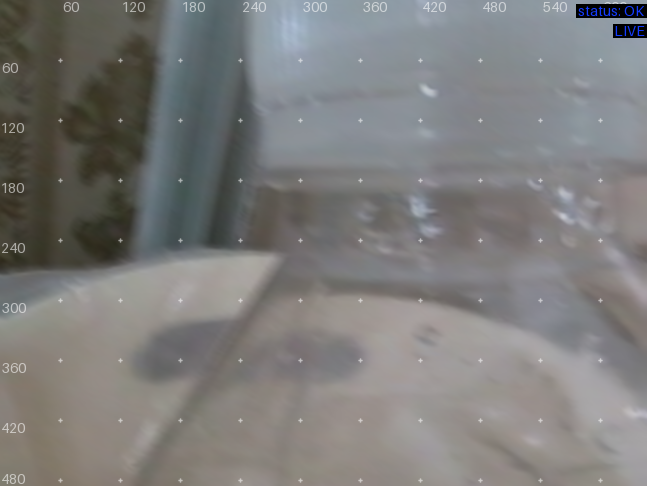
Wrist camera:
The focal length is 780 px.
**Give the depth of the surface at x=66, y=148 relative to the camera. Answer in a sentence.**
It's about 354 mm away.

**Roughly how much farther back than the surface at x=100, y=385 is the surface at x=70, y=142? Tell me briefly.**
Approximately 85 mm.

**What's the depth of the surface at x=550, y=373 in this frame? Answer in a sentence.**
It's about 101 mm away.

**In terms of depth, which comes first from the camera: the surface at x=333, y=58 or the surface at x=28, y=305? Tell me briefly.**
the surface at x=333, y=58

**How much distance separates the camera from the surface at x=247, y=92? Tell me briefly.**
Looks like 390 mm.

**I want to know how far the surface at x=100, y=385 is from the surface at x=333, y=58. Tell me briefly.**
Around 195 mm.

